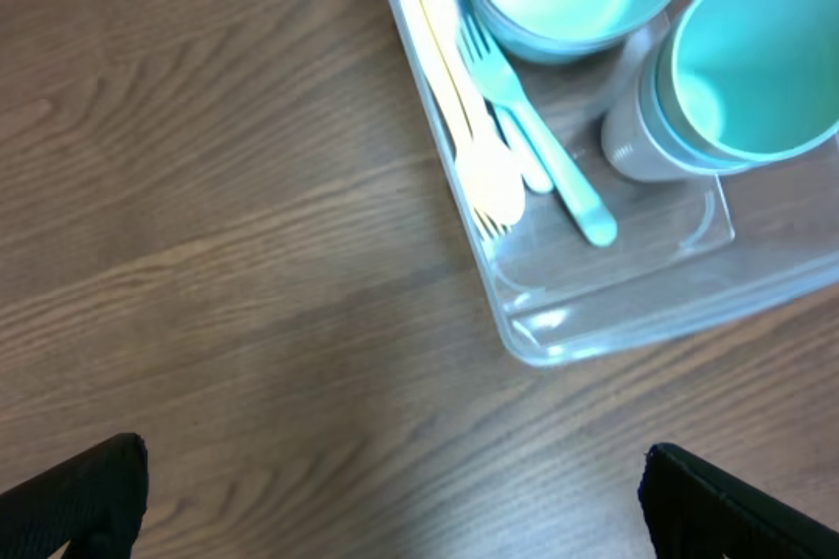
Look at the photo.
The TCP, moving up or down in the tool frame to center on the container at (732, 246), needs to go 2 inches down.
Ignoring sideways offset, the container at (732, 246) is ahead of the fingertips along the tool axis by 9 inches.
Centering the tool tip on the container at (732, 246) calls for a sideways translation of 8 inches right.
